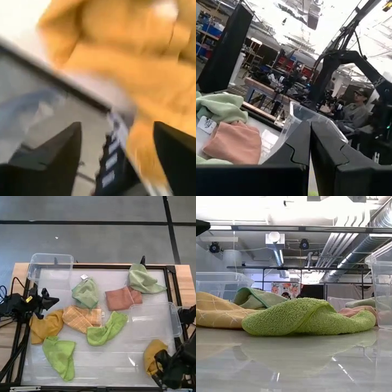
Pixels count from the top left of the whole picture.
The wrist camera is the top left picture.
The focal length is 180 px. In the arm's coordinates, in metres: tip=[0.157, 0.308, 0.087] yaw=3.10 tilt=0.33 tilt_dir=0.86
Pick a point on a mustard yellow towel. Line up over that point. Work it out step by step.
Mustard yellow towel: pixel (181, 81)
Going straight down, the gripper lands at: (130, 74)
Offset right in the picture ≈ 0.048 m
Offset up in the picture ≈ -0.005 m
Picture right, in the arm's axes = (cos(yaw), sin(yaw)) = (cos(3.10), sin(3.10)) = (-0.999, 0.042)
Picture up, in the arm's axes = (-sin(yaw), cos(yaw)) = (-0.042, -0.999)
Move = offset right · picture right + offset up · picture up = 0.048 · (-0.999, 0.042) + (-0.005) · (-0.042, -0.999) = (-0.048, 0.007) m
New position = tip + move = (0.157, 0.308) + (-0.048, 0.007) = (0.109, 0.315) m
Distance to move = √((-0.048)² + 0.007²) = 0.049 m
Lined up to begin with (within 0.02 m)? 0.049 ≥ 0.02, so no
